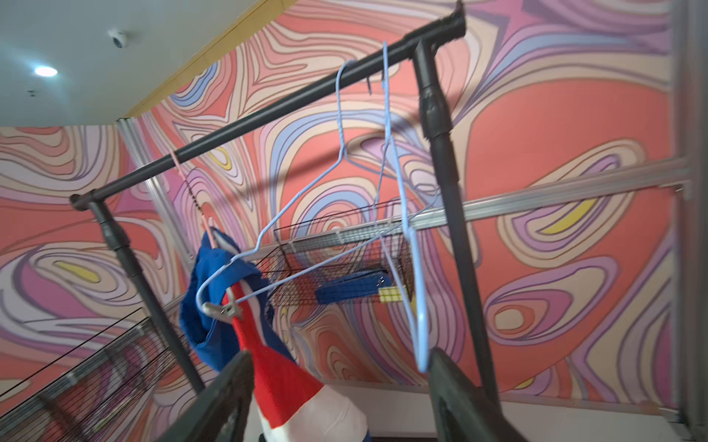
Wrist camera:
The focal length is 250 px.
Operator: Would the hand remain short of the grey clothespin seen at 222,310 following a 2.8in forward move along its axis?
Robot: Yes.
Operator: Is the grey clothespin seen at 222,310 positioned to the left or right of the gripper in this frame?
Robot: Left.
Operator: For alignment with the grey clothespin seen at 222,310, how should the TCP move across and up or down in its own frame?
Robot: 4.9in to the left, 4.0in down.
